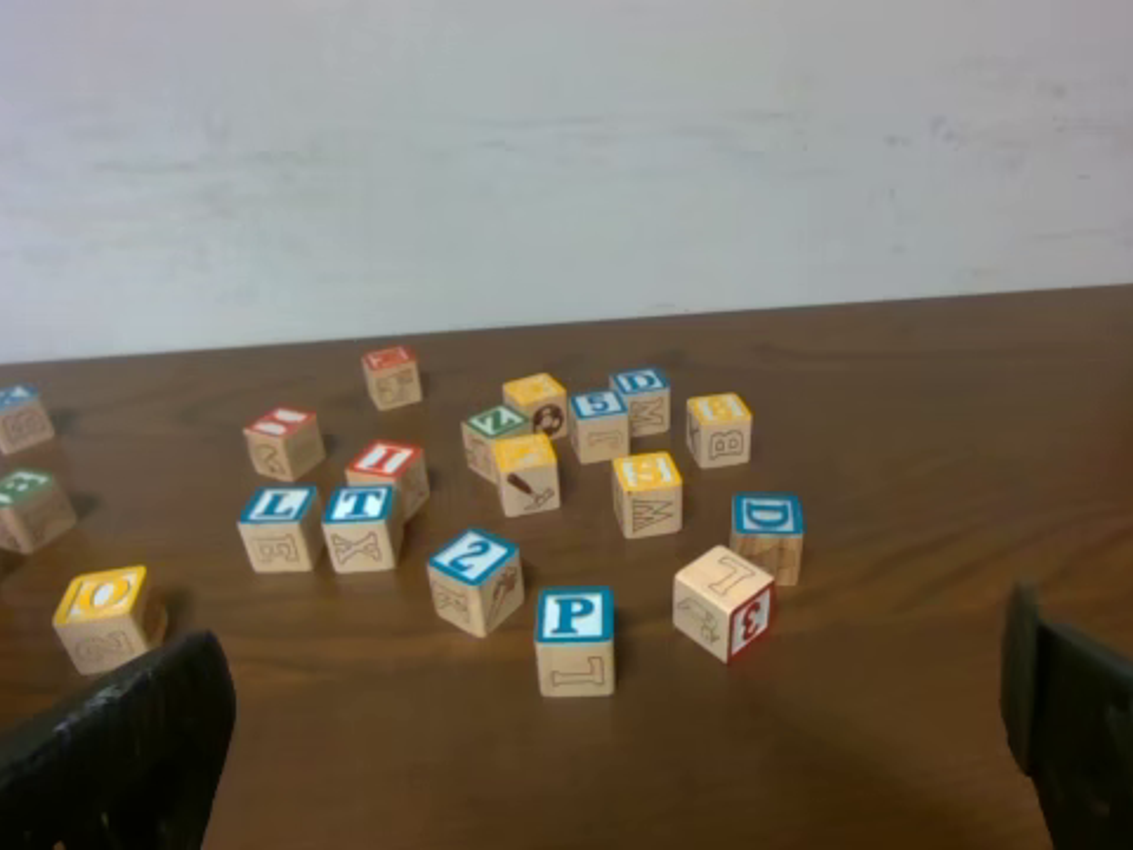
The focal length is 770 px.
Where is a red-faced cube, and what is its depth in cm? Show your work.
Position in the image: (390, 463)
Opposite edges: (365, 451), (428, 496)
Size in the image = sqrt((428 - 365)^2 + (496 - 451)^2) = 77 px
Physical size ≈ 4.1 cm
Distance = focal length * physical size / size in the image = 770 * 4.1 / 77 = 41.0 cm
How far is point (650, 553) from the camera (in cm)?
37.7
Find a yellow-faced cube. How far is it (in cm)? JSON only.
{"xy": [112, 622], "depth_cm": 31.1}
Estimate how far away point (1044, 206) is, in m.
0.619
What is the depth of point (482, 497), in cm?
42.0
